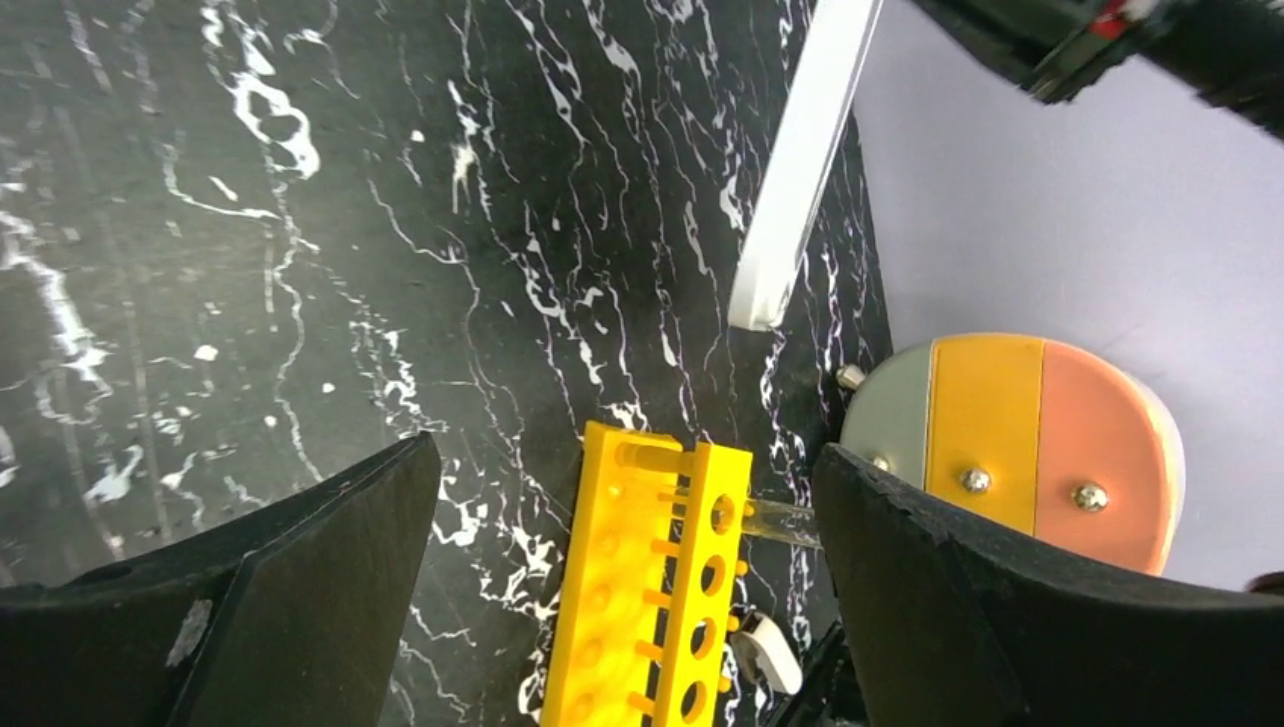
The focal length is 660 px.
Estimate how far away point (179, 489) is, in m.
0.24
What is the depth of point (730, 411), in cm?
50.1
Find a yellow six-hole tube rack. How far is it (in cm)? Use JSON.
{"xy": [603, 689], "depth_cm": 38.8}
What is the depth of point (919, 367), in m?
0.54
